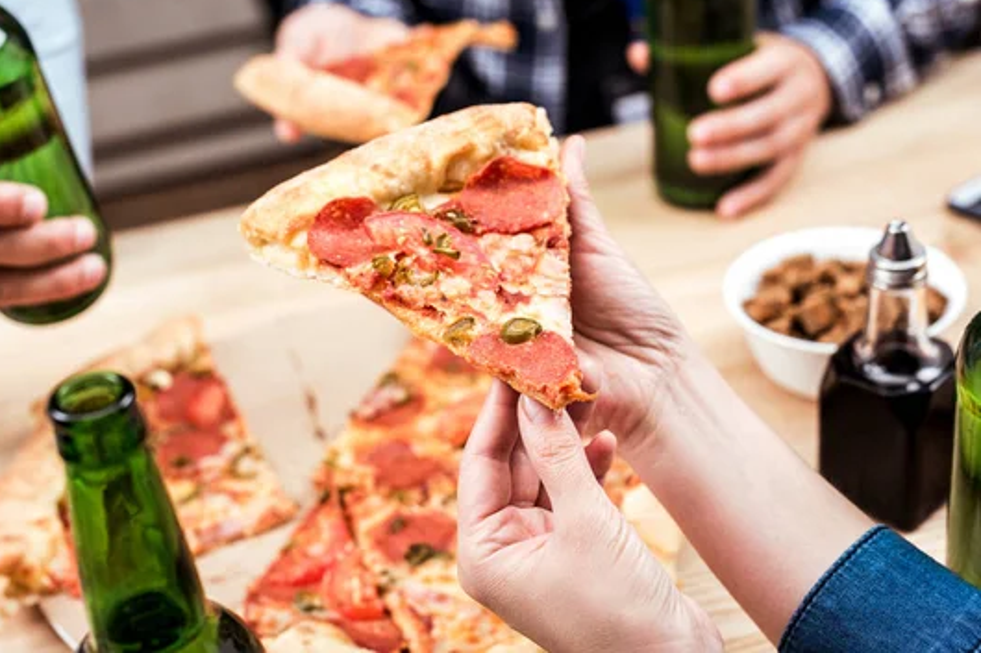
The pizza crust located at (393, 174) and the slice of pizza in hand located at (445, 241) are 50mm apart.
The pepperoni slice located at (430, 243) and the white bowl located at (820, 245) are 264mm apart.
The metal shaker cap located at (898, 258) and the dark glass bottle located at (891, 396) are 64mm apart.
The estimated width of the slice of pizza in hand located at (445, 241) is 123mm.
